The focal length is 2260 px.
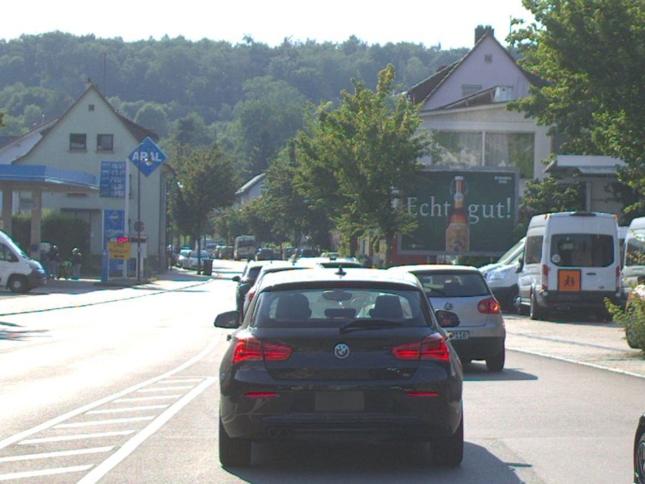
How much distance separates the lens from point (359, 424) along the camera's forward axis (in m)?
15.3

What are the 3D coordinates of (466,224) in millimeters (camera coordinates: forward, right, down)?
(71897, 4594, -546)

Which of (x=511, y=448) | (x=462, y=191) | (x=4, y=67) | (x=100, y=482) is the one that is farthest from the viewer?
(x=462, y=191)

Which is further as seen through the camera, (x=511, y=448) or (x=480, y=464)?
(x=511, y=448)

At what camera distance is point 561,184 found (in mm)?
72047

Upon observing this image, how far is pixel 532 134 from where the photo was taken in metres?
78.0

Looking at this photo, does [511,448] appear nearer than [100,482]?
No

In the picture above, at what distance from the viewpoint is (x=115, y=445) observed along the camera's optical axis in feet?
60.8

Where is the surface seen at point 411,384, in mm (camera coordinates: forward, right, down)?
(15416, 604, 962)

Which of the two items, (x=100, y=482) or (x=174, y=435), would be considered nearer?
(x=100, y=482)

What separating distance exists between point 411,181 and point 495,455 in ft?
170

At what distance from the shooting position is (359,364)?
15227 millimetres

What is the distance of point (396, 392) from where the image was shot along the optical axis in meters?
15.4

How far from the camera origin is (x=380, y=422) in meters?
15.3

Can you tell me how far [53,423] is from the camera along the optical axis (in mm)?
20877

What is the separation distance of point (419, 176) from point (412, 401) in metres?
54.0

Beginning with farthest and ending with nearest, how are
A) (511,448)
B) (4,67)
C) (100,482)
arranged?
(4,67) > (511,448) > (100,482)

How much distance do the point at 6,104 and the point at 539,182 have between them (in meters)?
19.3

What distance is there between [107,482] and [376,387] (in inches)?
77.0

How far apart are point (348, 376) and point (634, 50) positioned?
1803 cm

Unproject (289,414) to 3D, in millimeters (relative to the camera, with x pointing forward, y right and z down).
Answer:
(15400, -229, 1163)

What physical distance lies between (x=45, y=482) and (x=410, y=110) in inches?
2191

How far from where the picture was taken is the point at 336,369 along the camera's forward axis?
50.4 ft
